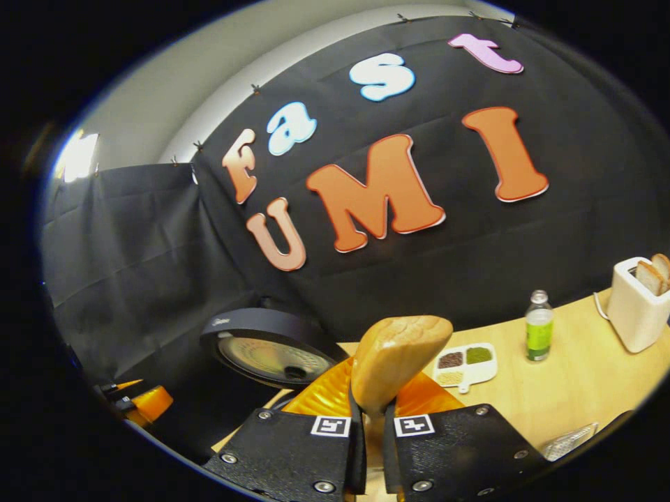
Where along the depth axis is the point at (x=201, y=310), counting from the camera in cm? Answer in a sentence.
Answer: Measured from the camera, the point at (x=201, y=310) is 90.4 centimeters away.
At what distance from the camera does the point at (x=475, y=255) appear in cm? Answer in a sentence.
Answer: The distance between the camera and the point at (x=475, y=255) comes out to 55.0 centimeters.
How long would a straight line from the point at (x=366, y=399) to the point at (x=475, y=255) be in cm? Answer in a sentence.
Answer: Taking depth into account, the point at (x=366, y=399) and the point at (x=475, y=255) are 61.4 centimeters apart.
